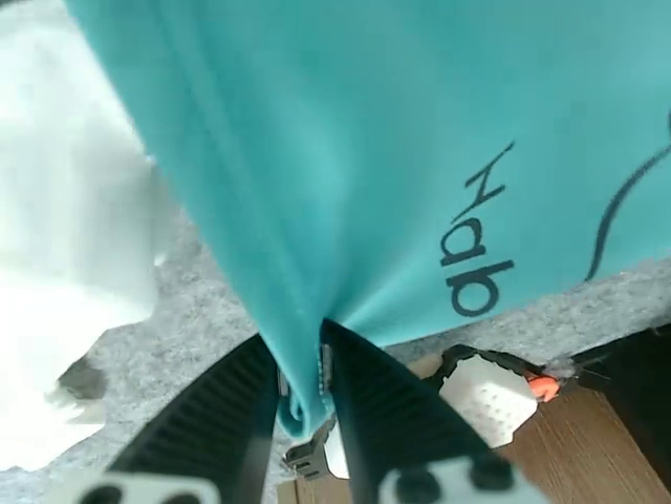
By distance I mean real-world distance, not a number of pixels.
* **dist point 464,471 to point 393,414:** 0.02 m
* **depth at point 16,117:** 0.08 m
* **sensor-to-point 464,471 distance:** 0.08 m
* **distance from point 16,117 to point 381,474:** 0.09 m
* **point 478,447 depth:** 0.08 m
